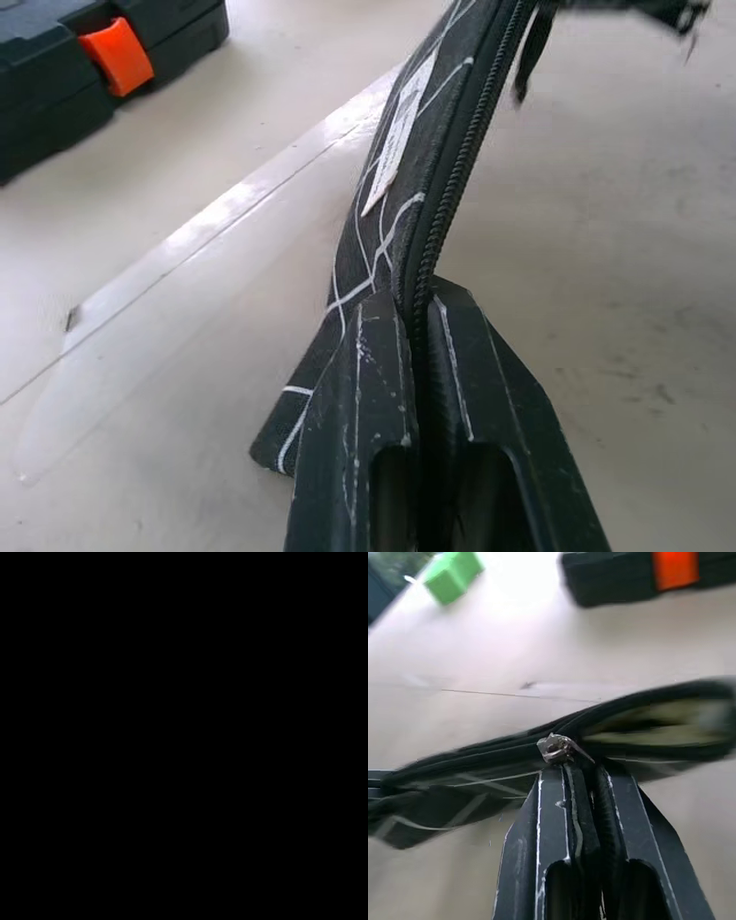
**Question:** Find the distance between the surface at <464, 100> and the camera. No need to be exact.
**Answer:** 8 cm

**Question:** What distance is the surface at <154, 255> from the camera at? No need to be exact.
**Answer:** 22 cm

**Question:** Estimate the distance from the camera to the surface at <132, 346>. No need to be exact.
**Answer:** 19 cm

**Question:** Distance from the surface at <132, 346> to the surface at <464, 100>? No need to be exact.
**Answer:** 17 cm

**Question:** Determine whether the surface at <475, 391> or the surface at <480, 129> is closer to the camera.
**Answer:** the surface at <475, 391>

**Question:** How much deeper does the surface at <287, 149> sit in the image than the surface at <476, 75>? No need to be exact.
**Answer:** 17 cm

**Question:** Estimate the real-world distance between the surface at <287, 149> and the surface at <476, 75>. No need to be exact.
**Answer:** 19 cm

